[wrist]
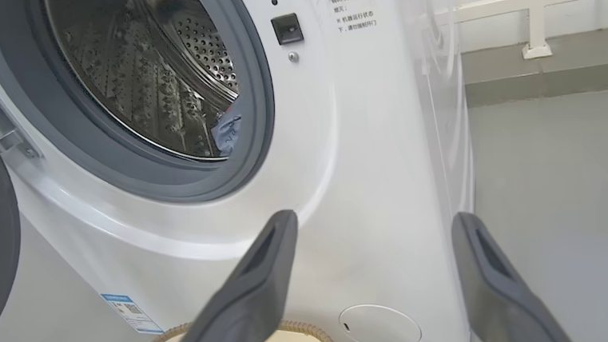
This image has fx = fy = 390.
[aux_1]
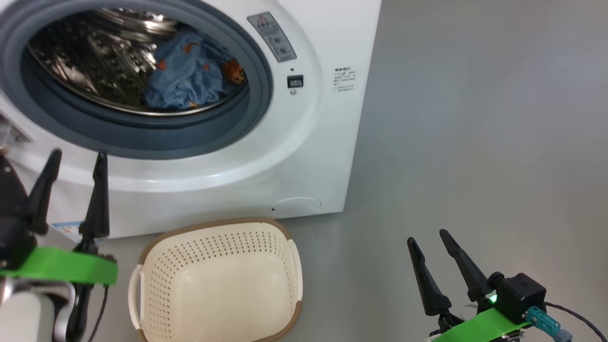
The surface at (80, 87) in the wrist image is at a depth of 517 mm.
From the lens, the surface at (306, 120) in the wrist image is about 356 mm away.
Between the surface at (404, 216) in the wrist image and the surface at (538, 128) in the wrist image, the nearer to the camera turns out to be the surface at (404, 216) in the wrist image.
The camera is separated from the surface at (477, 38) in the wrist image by 990 mm.
